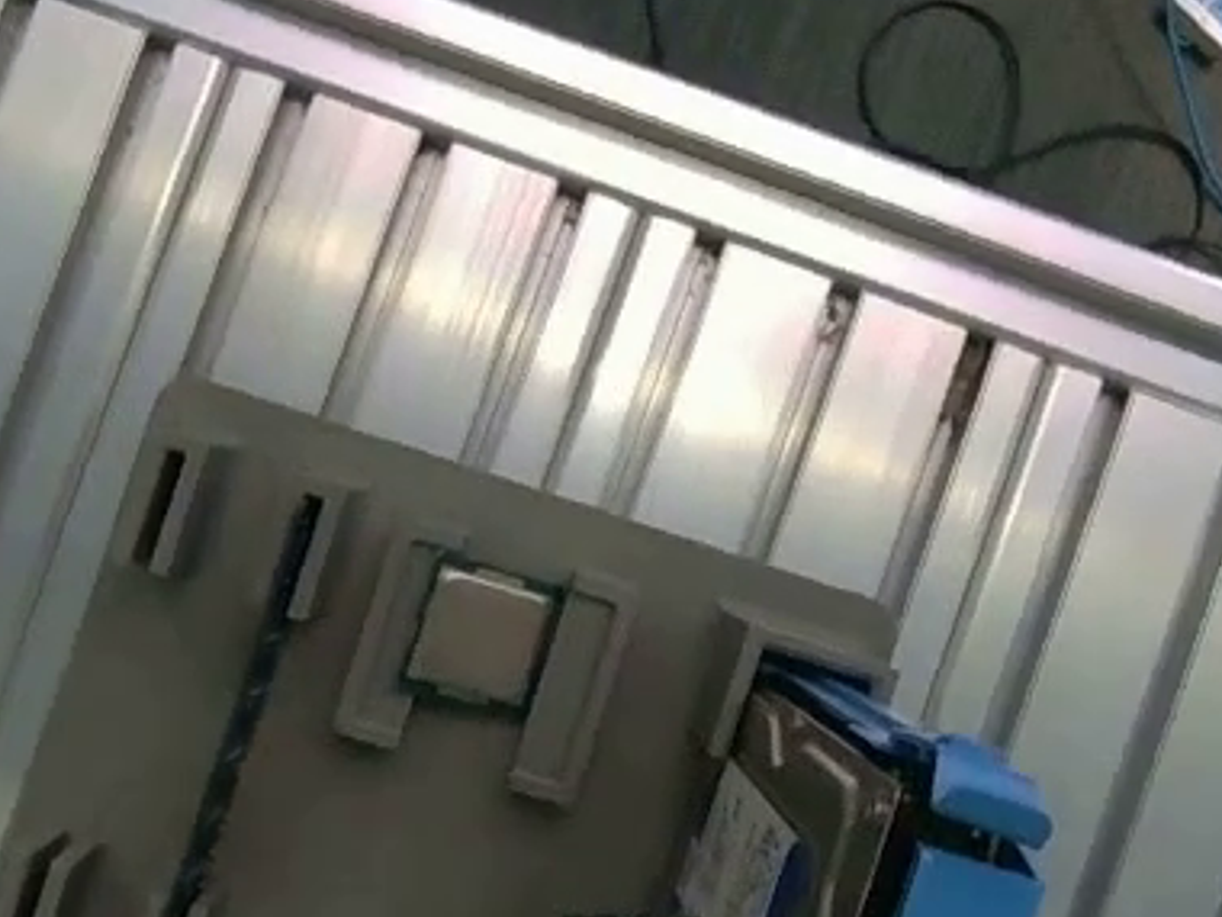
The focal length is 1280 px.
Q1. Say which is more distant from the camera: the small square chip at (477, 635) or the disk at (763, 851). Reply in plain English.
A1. Between the small square chip at (477, 635) and the disk at (763, 851), the more distant from the lens is the small square chip.

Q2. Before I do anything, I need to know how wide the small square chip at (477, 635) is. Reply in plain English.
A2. The true width of the small square chip at (477, 635) is 3.2 cm.

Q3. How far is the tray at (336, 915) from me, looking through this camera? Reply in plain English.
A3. Relative to the camera, the tray at (336, 915) sits at a depth of 33.5 cm.

